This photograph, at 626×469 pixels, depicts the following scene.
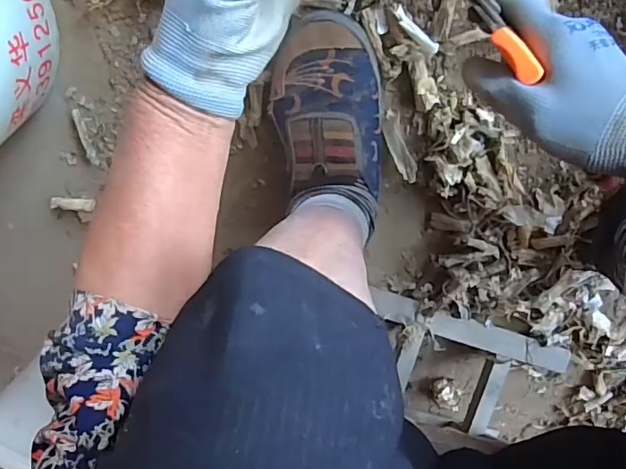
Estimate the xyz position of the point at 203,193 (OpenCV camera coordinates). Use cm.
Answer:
(-6.3, -2.4, 31.3)

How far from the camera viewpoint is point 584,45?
0.800 ft

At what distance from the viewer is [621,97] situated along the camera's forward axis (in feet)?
0.773

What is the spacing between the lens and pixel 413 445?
0.406 m

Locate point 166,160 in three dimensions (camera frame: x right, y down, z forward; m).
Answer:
(-0.080, -0.041, 0.291)

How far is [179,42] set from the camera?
267 mm

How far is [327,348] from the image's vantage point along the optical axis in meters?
0.217

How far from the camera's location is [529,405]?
68.5 centimetres

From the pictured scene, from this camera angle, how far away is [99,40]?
1.583 ft

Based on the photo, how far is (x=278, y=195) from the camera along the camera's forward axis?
0.546 m

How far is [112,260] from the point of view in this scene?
0.294 metres
